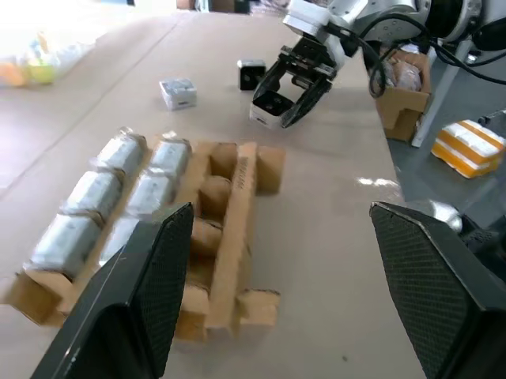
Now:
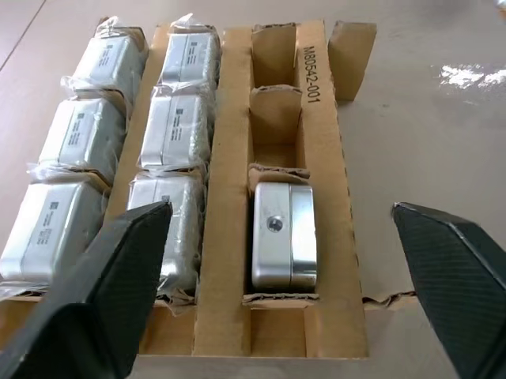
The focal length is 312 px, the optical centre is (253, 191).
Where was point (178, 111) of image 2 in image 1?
[154, 185]
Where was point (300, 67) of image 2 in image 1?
[236, 168]
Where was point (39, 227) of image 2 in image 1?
[61, 238]
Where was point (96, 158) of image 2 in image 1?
[101, 206]
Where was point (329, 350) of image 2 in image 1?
[210, 323]
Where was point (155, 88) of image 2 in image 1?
[144, 171]
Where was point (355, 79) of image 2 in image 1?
[275, 179]
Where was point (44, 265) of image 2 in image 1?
[59, 258]
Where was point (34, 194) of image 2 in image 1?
[60, 220]
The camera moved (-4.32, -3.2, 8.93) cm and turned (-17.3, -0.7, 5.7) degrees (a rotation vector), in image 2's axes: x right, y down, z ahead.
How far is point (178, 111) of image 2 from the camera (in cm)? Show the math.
Match in image 1: (154, 185)
Lens distortion: small
Corrected for the turn = (154, 185) rotated by (17.3, 0.7, -5.7) degrees = (149, 98)
Parallax in x = 149 - 178 = -29 px
Pixels from centre = 149 - 253 = -104 px
Depth = (focal length * move right - pixels from centre * move ahead) / parallax = (312 * (-4.32) - (-104) * 8.93) / (-29) = (-1347.84 - (-928.72)) / (-29) = -419.12 / (-29) = 14.5 cm
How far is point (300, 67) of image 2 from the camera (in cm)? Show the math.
Match in image 1: (236, 168)
Lens distortion: small
Corrected for the turn = (236, 168) rotated by (17.3, 0.7, -5.7) degrees = (231, 70)
Parallax in x = 231 - 300 = -69 px
Pixels from centre = 231 - 253 = -22 px
Depth = (focal length * move right - pixels from centre * move ahead) / parallax = (312 * (-4.32) - (-22) * 8.93) / (-69) = (-1347.84 - (-196.46)) / (-69) = -1151.38 / (-69) = 16.7 cm
